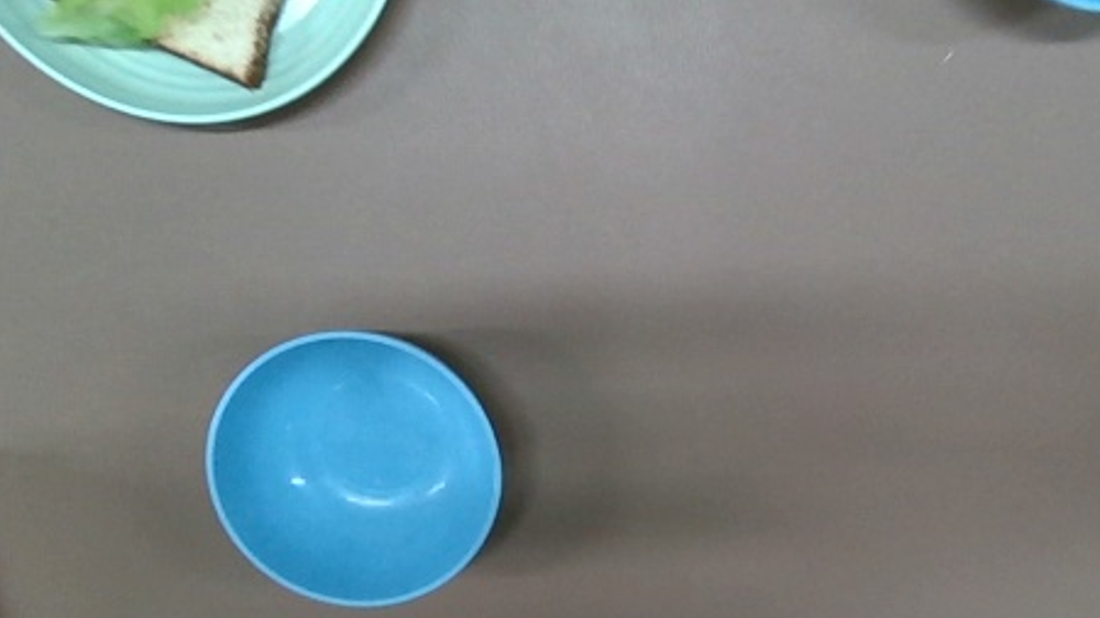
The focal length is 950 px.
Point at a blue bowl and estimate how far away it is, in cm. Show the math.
Position in the image: (353, 448)
Endpoints: (209, 468), (499, 468)
Size in pixels = 499 - 209 = 290 px
Real size ~ 13.2 cm
Distance from the camera = focal length * real size / size in pixels = 950 * 13.2 / 290 = 43.2 cm
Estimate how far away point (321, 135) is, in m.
0.439
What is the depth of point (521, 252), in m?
0.460
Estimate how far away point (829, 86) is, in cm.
44.2
